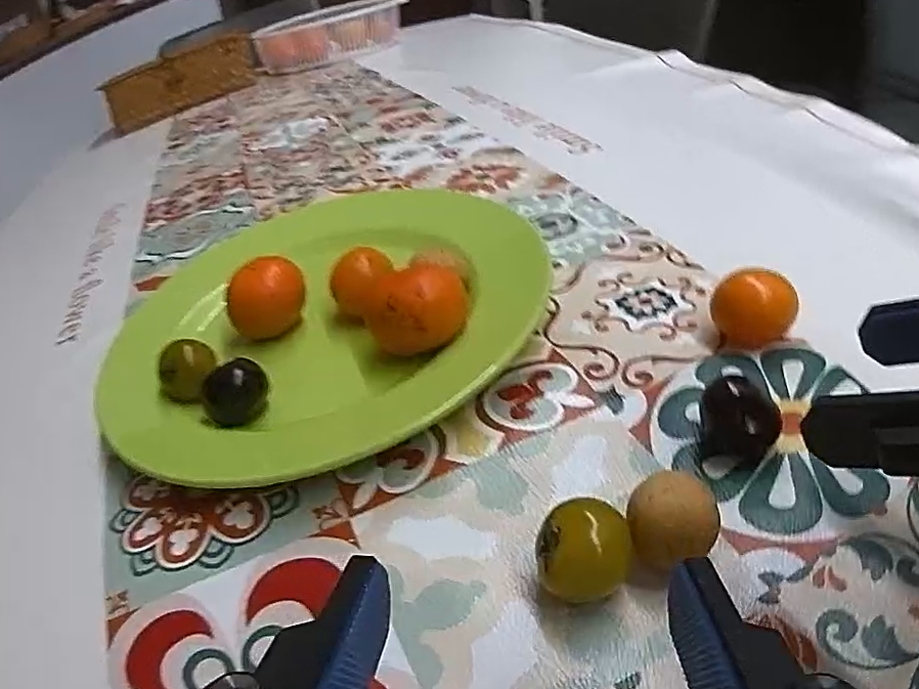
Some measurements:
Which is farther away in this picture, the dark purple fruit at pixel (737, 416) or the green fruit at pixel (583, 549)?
The dark purple fruit is farther.
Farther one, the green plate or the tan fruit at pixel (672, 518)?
The green plate is the farther one.
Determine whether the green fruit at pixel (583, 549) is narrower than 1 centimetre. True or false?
false
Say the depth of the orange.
23.0 centimetres, roughly.
